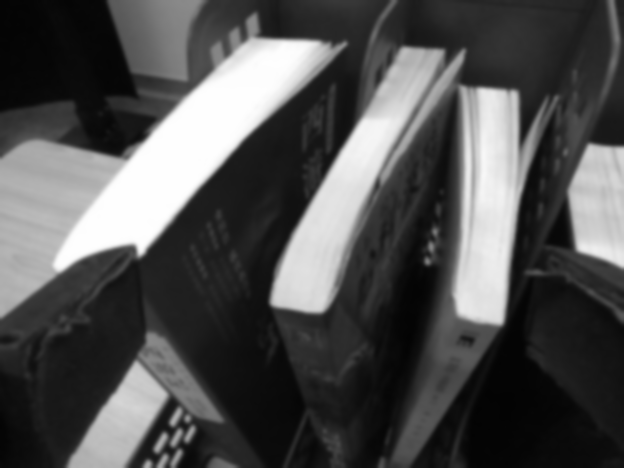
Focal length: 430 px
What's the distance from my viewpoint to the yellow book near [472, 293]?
The depth of the yellow book near [472, 293] is 13.9cm.

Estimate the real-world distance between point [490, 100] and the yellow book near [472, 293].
Point [490, 100] and the yellow book near [472, 293] sit about 11.9cm from each other.

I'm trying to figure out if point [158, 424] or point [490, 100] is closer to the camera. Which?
Point [158, 424] and point [490, 100] differ in depth, and the closer of them is point [490, 100].

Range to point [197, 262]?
The depth of point [197, 262] is 15.8cm.

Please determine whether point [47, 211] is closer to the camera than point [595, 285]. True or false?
False

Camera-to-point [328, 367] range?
Looking through the camera, point [328, 367] is about 13.6cm away.

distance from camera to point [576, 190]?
Point [576, 190] appears at a camera distance of 19.0cm.

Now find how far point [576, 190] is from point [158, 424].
Straight-line distance, point [158, 424] to point [576, 190]: 25.7cm.

